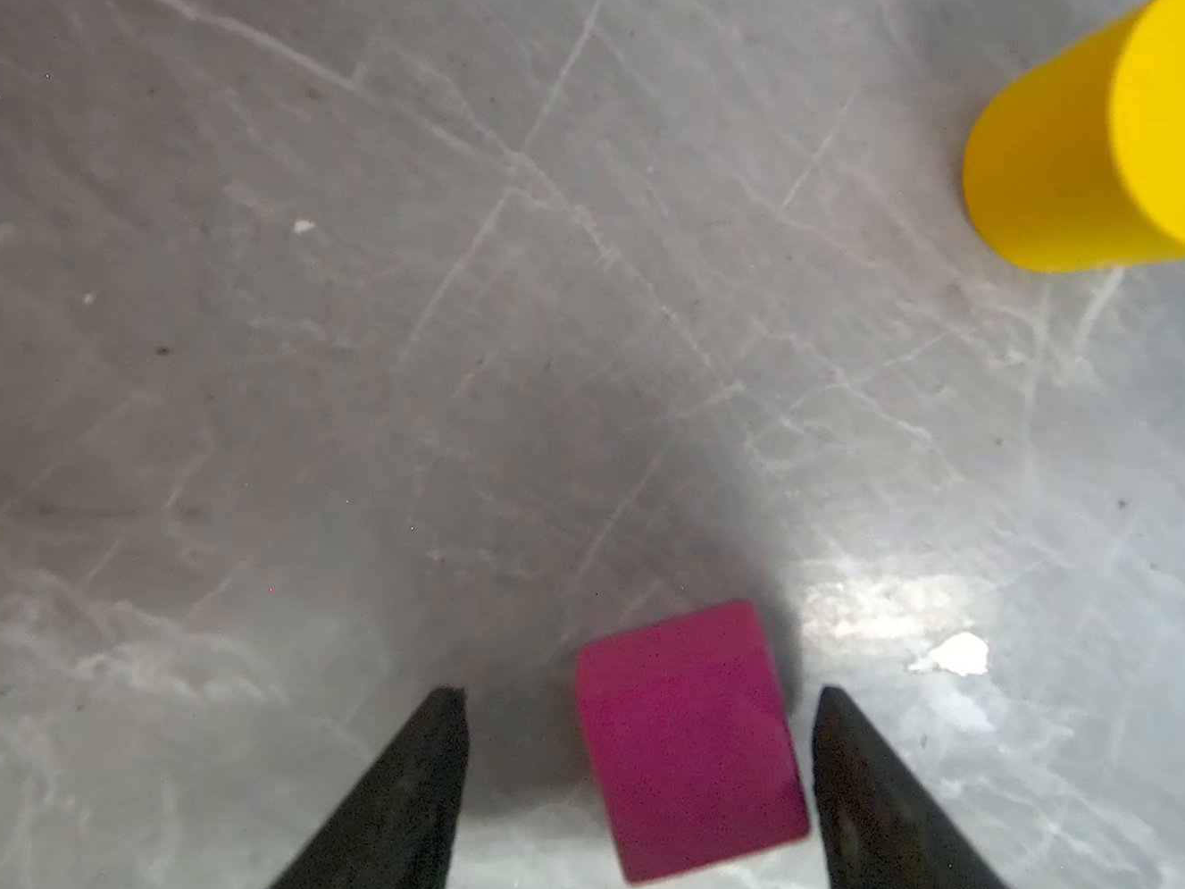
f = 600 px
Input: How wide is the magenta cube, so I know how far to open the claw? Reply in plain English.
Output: About 0.029 meters, judging by the image.
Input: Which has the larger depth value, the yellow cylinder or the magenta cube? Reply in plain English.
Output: It's the magenta cube.
